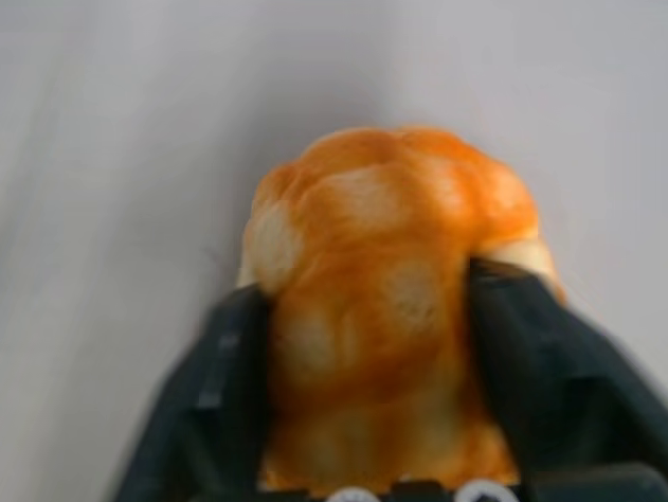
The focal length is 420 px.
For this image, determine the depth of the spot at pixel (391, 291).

Roughly 0.076 metres.

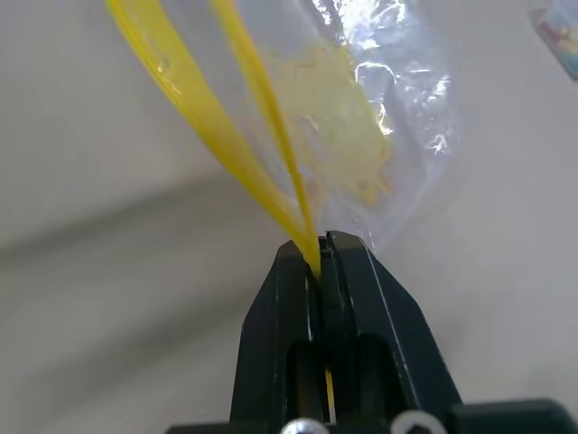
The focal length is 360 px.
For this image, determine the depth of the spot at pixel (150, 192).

Roughly 0.114 metres.

